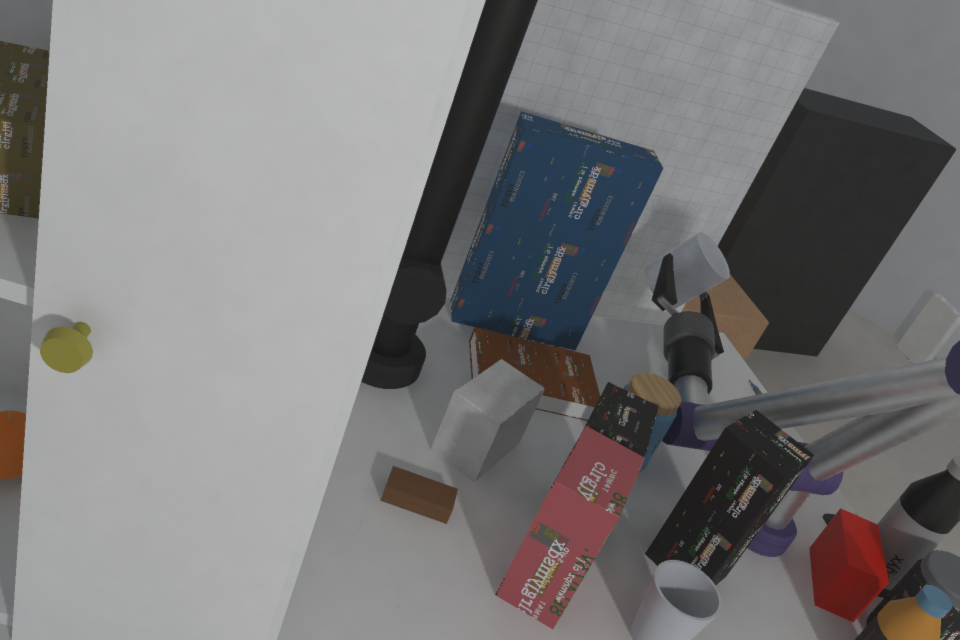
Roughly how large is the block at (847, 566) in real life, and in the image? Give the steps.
Physical size ≈ 12.2 cm
Edges: (817, 605), (878, 527)
Apparent size = √((878 - 817)² + (605 - 527)²) = 99 px
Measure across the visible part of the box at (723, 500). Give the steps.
Physical size ≈ 8.6 cm
Edges: (693, 478), (761, 527)
Apparent size = √((761 - 693)² + (527 - 478)²) = 84 px
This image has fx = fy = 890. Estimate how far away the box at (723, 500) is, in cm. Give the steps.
Distance = focal length × physical size / apparent size = 890 × 8.6 / 84 = 91.1 cm
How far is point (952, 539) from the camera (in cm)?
262.2
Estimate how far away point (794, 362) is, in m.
3.208
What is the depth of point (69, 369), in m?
0.505
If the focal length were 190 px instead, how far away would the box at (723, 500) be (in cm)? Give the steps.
Distance = focal length × physical size / apparent size = 190 × 8.6 / 84 = 19.5 cm
